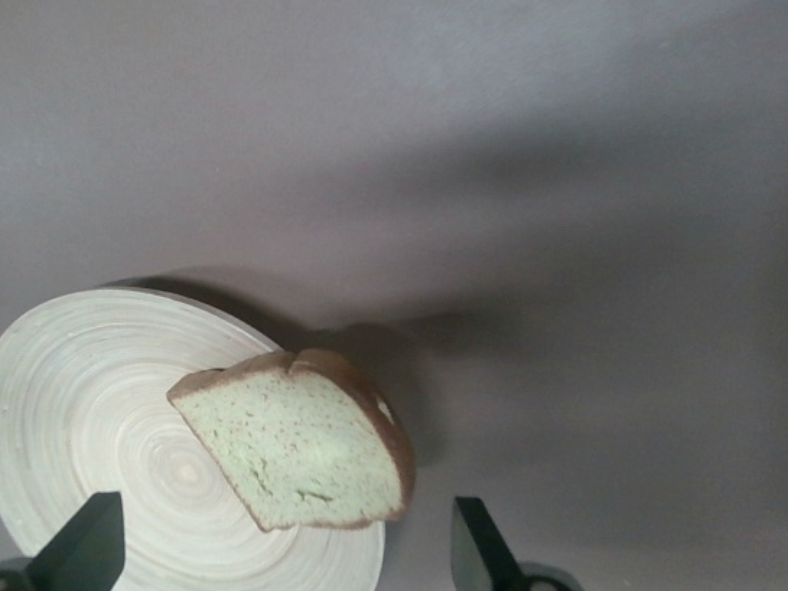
If the gripper moves 10 inches in the direction it points, is it still short of the bread seen at [305, 440], or not? no
How far must you still advance to be level with the plate seen at [74, 418] in inches? approx. 9.5 inches
Which side of the fingers is the plate seen at [74, 418] on, and how far over in inches? 6.9 inches left
